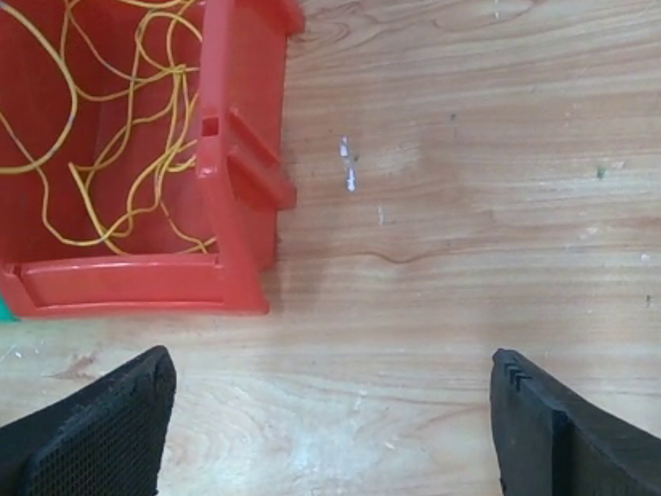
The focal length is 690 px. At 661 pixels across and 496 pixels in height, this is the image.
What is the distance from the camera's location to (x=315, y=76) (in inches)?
12.97

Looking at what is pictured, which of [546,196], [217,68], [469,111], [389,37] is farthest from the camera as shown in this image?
[389,37]

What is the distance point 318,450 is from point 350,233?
9.3cm

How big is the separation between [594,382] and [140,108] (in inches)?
9.75

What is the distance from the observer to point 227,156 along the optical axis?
9.63 inches

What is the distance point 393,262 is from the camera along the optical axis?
11.47 inches

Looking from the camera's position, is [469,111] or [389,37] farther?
[389,37]

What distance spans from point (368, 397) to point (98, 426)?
0.603 feet

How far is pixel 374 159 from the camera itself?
0.31m

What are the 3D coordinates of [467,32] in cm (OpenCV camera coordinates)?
(6.2, -9.6, 30.9)

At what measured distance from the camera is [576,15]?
29.5cm

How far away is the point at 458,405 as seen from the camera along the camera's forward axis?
0.27 m

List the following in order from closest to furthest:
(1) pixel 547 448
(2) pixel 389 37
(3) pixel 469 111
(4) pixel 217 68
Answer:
(1) pixel 547 448 → (4) pixel 217 68 → (3) pixel 469 111 → (2) pixel 389 37

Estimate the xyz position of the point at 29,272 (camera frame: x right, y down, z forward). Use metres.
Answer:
(-0.125, 0.010, 0.292)

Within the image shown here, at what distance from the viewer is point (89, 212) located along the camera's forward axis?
1.128 feet

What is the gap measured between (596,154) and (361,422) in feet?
0.47

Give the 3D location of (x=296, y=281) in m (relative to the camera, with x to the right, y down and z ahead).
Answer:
(-0.015, 0.015, 0.304)

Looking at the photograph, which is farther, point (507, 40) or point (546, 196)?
point (507, 40)

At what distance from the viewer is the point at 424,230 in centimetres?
29.1

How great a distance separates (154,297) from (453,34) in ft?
0.57

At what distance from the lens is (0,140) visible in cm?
29.6

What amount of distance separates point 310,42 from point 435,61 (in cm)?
6.3
